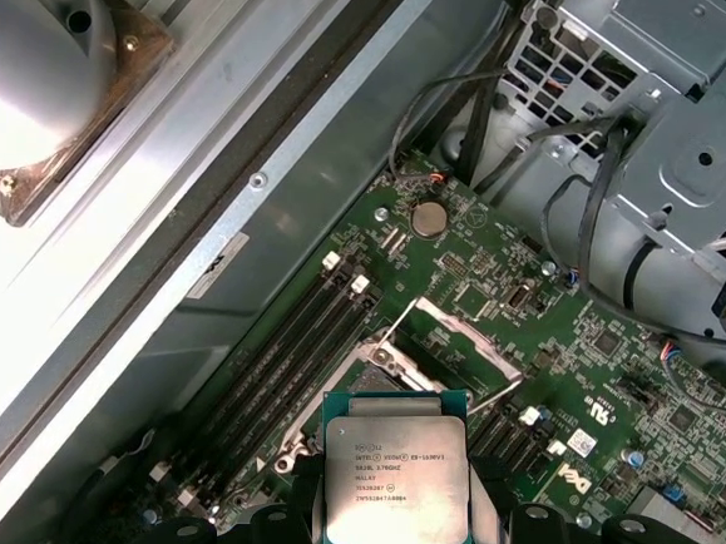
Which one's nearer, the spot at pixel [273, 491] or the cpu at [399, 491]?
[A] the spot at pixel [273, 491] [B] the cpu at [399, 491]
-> [B]
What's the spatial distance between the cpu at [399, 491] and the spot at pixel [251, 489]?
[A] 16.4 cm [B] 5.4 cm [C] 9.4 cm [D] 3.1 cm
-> [A]
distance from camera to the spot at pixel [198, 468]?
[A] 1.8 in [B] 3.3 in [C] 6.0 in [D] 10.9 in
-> [D]
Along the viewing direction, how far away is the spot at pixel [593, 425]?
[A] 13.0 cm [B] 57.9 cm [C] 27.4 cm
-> [C]
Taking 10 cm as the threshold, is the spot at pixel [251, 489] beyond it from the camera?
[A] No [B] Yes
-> [B]
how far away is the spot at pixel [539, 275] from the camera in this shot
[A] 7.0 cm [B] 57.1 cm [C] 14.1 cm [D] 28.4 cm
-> [D]
